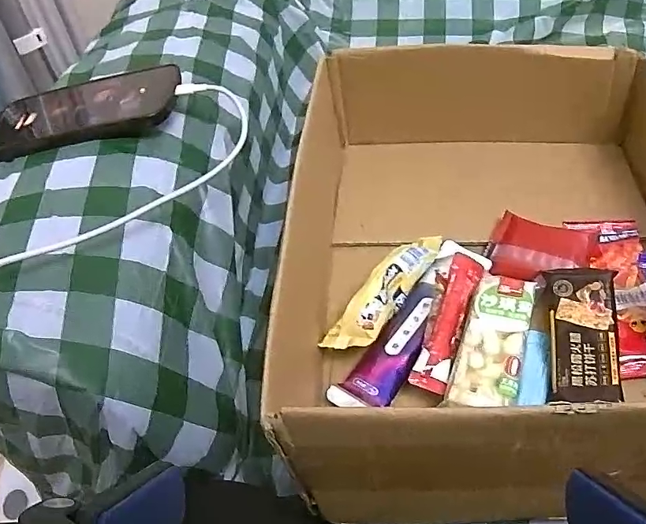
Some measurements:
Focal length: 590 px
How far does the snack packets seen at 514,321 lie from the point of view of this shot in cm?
roughly 35.0 centimeters
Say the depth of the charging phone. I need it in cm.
roughly 39.5 centimeters
